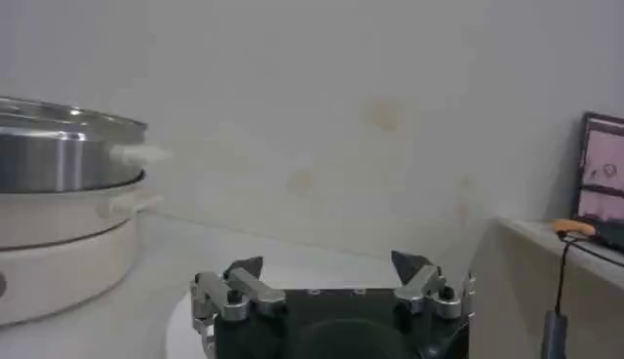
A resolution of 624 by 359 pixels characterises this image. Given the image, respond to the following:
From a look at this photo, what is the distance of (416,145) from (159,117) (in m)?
0.566

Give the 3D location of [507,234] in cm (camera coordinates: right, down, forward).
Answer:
(43.7, 11.4, 71.4)

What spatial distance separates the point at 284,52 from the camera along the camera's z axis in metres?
0.661

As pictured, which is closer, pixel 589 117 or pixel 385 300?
pixel 385 300

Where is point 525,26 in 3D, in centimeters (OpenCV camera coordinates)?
(42.5, -31.7, 63.3)

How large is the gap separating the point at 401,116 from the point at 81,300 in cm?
62.2

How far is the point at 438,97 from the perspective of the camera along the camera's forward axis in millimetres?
663

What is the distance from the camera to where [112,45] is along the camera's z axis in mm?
674

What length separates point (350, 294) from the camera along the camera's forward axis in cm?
13.5

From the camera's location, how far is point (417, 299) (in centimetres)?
12.9

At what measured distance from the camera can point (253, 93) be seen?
2.230 ft

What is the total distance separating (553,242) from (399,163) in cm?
31.1

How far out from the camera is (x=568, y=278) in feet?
1.904

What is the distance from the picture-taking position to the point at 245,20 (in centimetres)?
65.5

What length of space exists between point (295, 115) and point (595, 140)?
643 mm

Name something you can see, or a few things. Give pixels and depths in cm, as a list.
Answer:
- steamer [60, 156]: 32.6 cm

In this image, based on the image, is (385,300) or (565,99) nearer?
(385,300)
